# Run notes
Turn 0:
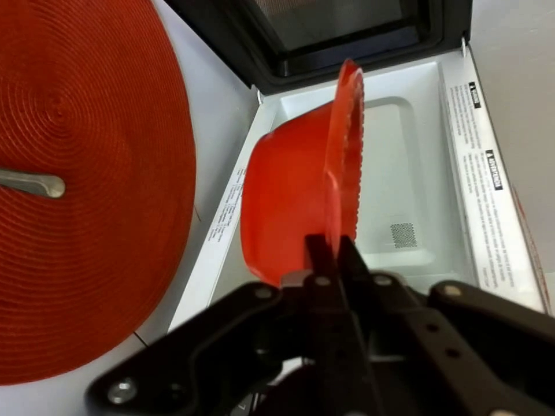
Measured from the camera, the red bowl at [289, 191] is 18 cm away.
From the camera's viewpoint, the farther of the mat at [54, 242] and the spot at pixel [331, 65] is the spot at pixel [331, 65].
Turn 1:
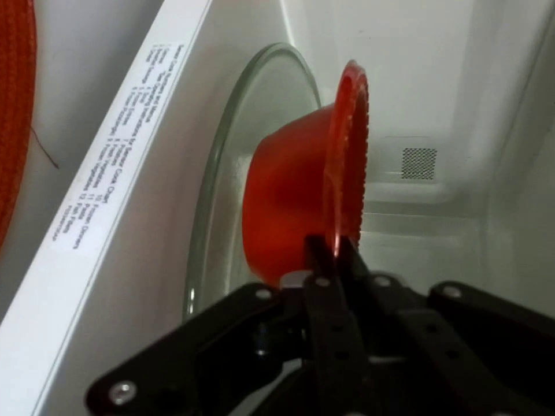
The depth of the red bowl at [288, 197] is 19 cm.
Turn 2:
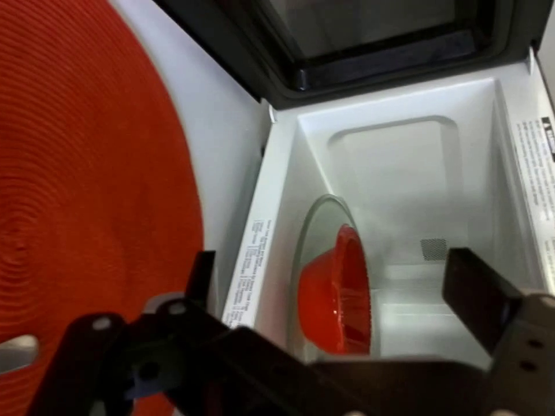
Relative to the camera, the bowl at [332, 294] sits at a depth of 38 cm.
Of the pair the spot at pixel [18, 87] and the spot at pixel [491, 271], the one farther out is the spot at pixel [18, 87].
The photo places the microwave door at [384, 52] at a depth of 45 cm.
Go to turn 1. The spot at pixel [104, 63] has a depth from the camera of 24 cm.
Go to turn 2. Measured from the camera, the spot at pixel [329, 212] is 54 cm away.
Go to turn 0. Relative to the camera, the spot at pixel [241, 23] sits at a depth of 50 cm.
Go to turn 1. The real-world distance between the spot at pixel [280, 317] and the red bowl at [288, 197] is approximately 7 cm.
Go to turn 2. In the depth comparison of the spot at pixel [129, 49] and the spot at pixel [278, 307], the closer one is the spot at pixel [129, 49].
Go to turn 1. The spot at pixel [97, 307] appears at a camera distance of 16 cm.
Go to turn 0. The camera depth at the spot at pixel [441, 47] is 54 cm.
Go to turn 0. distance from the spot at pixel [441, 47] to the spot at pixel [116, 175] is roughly 42 cm
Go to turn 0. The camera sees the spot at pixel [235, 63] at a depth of 56 cm.
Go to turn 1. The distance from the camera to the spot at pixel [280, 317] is 12 cm.
